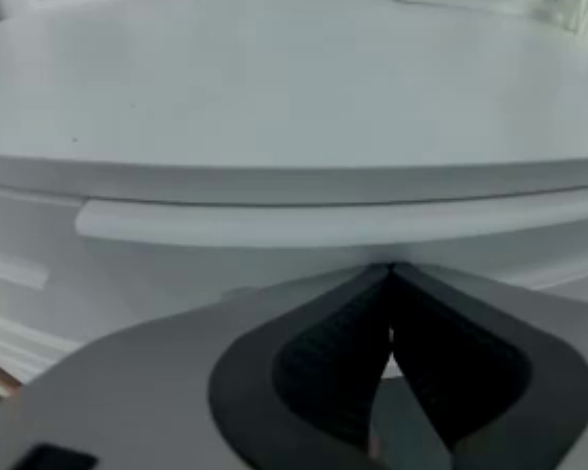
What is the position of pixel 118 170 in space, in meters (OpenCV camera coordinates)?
(-0.067, -0.020, 0.118)

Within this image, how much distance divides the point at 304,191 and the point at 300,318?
46 millimetres

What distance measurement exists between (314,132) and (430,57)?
106mm

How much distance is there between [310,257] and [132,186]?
0.07 metres

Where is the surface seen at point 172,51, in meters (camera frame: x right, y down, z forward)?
(-0.080, -0.103, 0.172)

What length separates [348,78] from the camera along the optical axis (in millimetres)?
137

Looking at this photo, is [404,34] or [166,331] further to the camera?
[404,34]

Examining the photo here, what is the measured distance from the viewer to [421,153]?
0.10 m

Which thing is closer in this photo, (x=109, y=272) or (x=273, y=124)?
(x=273, y=124)

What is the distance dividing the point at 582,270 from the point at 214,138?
18.2cm

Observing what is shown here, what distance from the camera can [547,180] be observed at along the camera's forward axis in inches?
3.91

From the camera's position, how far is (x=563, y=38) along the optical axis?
21.4cm

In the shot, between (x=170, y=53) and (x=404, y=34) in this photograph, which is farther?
(x=404, y=34)

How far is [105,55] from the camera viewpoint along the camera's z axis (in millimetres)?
176

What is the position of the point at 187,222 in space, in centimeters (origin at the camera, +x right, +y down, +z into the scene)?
(-3.9, -0.3, 12.2)

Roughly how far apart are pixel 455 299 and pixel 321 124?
0.259 feet

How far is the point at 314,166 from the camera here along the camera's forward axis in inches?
4.24

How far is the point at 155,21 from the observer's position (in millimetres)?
235

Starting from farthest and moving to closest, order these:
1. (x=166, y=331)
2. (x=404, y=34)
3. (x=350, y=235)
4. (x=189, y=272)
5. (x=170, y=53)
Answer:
(x=404, y=34), (x=170, y=53), (x=189, y=272), (x=350, y=235), (x=166, y=331)

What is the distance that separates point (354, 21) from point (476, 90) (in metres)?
0.15

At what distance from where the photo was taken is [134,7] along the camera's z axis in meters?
0.29

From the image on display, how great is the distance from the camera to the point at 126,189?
0.13m

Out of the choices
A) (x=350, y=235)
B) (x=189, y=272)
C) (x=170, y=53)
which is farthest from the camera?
(x=170, y=53)
